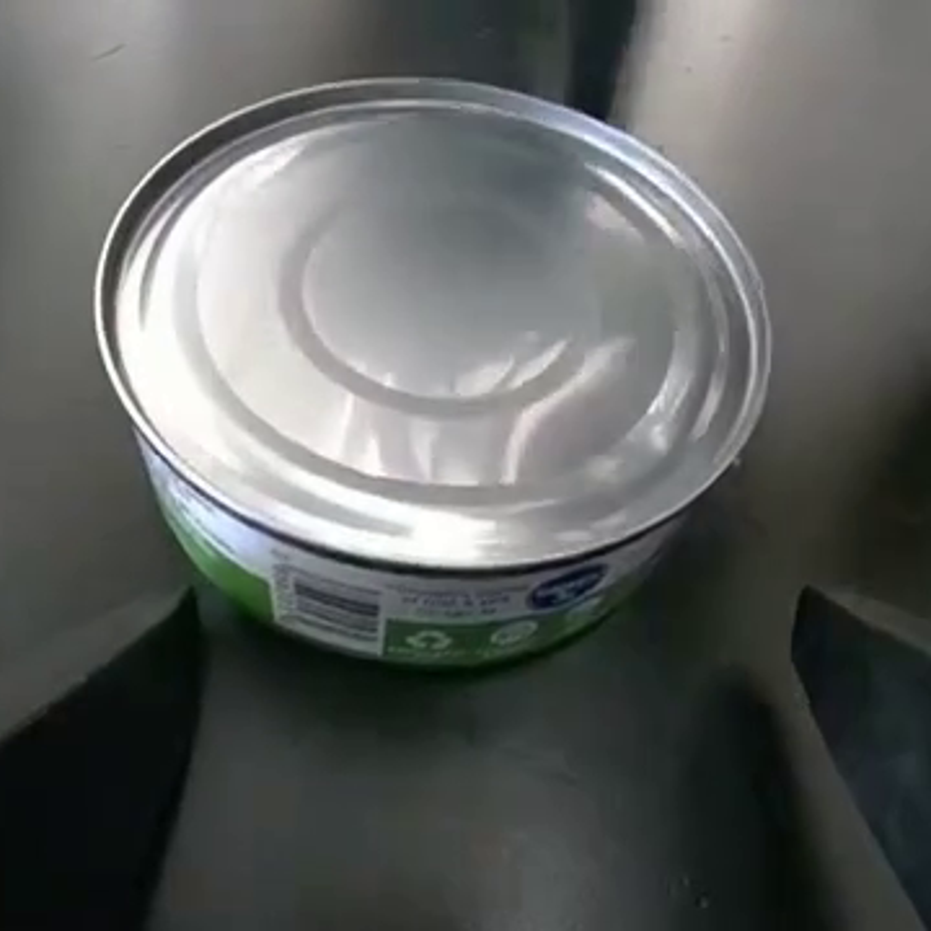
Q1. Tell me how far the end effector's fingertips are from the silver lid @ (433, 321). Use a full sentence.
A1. From the end effector fingertips to the silver lid @ (433, 321) it is 39 mm.

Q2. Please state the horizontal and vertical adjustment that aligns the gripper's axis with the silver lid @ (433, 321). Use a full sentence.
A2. It's 9 mm to the left and 38 mm up in the gripper's frame.

